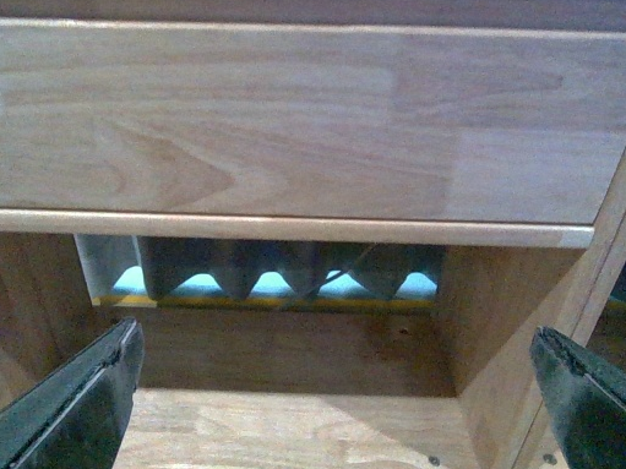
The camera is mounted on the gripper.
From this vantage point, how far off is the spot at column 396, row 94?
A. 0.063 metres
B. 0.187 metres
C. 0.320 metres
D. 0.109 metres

C

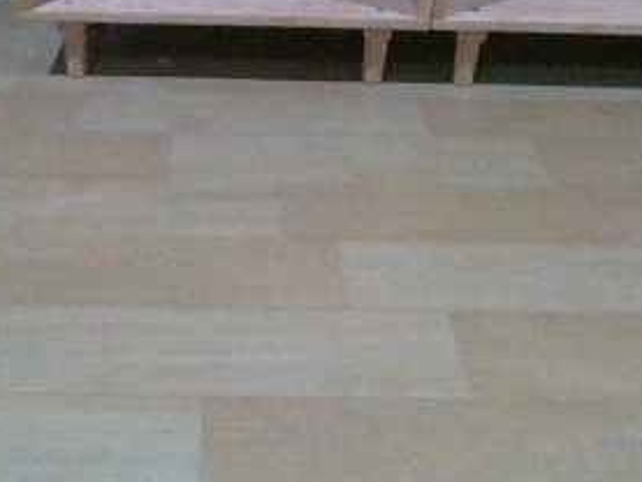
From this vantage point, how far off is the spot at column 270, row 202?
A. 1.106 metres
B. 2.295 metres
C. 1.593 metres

A

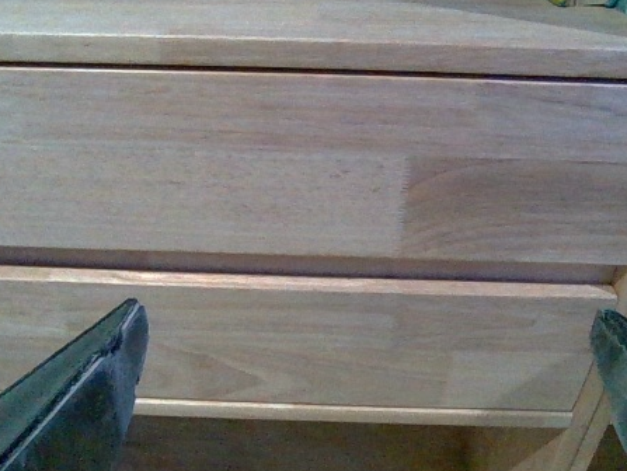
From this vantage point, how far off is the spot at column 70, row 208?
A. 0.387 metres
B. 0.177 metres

A

